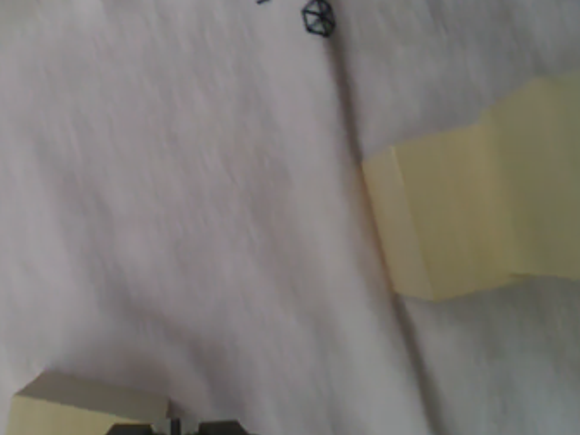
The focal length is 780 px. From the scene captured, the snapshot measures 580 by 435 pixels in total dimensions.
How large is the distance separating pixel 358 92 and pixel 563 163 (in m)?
0.130

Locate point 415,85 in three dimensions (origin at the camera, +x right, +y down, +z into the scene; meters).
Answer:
(0.056, -0.060, 0.362)

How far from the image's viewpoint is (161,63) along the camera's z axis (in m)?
0.350

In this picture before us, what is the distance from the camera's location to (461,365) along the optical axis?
0.359 m

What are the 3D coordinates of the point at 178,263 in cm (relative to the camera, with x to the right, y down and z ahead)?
(-5.0, 2.1, 34.7)

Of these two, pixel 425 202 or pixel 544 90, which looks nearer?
pixel 544 90

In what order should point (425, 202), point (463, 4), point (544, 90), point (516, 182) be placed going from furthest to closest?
point (463, 4)
point (425, 202)
point (516, 182)
point (544, 90)

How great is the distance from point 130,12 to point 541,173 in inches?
7.58

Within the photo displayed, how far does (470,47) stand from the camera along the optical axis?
36.6cm

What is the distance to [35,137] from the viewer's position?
13.48 inches

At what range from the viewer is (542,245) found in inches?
10.46

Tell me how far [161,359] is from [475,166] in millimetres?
156

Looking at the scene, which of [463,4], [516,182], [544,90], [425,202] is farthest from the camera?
[463,4]

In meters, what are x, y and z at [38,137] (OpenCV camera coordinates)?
(-0.113, -0.036, 0.342)

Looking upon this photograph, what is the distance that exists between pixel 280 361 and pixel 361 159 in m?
0.098

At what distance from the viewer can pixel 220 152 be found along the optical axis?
35.1 cm

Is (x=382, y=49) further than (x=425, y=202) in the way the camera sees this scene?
Yes

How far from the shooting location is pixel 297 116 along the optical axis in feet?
1.162

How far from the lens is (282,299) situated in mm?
351

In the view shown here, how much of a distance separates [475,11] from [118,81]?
16.4 centimetres

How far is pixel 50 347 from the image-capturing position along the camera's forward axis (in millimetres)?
339

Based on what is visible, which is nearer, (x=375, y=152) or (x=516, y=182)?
(x=516, y=182)

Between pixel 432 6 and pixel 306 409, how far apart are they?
190 mm
